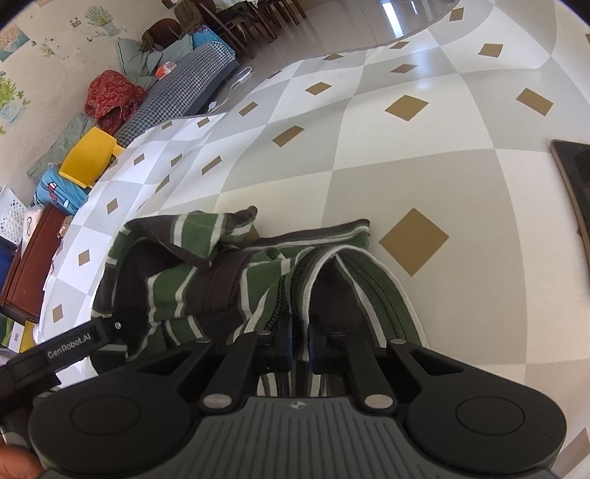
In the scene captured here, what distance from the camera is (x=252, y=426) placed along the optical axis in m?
0.049

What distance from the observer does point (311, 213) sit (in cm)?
27.4

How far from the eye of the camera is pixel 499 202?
0.174 metres

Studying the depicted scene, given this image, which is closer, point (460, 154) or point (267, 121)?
point (460, 154)

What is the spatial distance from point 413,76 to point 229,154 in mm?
347

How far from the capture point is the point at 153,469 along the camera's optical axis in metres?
0.033

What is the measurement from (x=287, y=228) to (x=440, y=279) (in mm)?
158

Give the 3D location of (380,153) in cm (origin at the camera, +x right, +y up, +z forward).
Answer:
(8.8, 10.8, 26.6)

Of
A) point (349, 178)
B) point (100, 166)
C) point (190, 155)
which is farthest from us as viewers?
point (100, 166)

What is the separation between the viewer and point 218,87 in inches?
68.35

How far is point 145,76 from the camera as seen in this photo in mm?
1485

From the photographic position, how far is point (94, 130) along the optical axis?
0.847 m

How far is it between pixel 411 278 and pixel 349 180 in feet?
0.414

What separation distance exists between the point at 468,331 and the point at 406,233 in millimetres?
93

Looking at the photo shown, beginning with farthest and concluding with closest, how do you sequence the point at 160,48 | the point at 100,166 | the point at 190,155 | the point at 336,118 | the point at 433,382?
1. the point at 160,48
2. the point at 100,166
3. the point at 190,155
4. the point at 336,118
5. the point at 433,382

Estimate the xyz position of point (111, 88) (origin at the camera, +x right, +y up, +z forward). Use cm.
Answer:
(-110.7, 100.1, 113.3)

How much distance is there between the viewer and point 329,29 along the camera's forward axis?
1.592m

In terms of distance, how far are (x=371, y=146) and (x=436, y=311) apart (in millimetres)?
192

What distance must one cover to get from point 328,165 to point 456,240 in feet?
0.550

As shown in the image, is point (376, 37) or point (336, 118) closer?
point (336, 118)

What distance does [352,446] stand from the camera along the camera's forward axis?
0.044 meters

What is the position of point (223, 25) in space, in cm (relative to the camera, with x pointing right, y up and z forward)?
(-58.9, 185.6, 156.8)

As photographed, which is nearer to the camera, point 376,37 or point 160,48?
point 376,37
